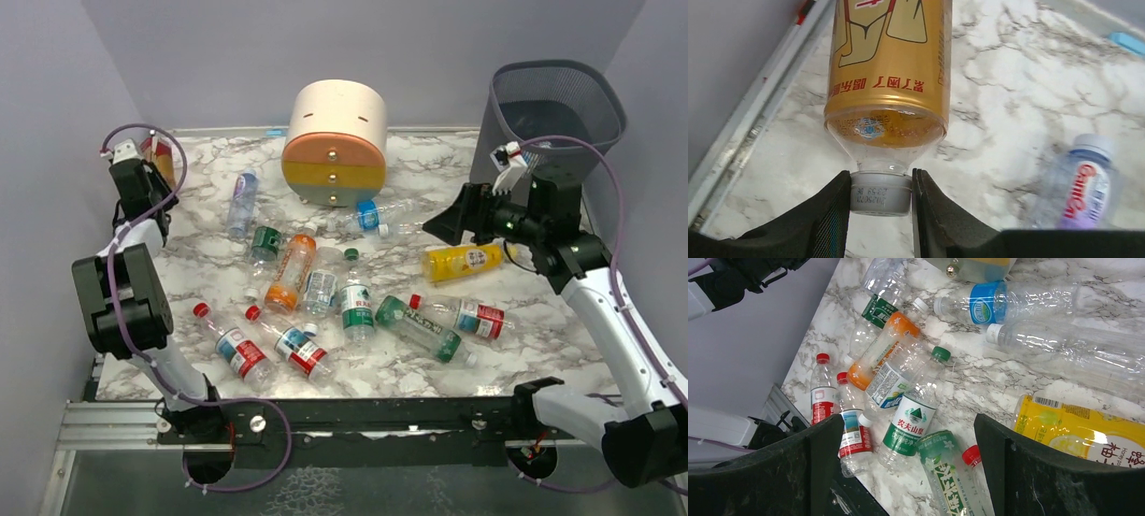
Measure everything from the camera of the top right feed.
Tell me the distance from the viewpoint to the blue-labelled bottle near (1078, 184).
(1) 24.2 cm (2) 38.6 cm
(1)
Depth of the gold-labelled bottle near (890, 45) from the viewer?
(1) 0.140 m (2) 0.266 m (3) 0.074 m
(1)
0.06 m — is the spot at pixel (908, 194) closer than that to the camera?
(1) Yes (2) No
(2)
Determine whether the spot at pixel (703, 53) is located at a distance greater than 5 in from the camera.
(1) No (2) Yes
(2)
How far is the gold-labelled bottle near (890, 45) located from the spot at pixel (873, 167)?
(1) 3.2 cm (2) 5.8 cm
(2)
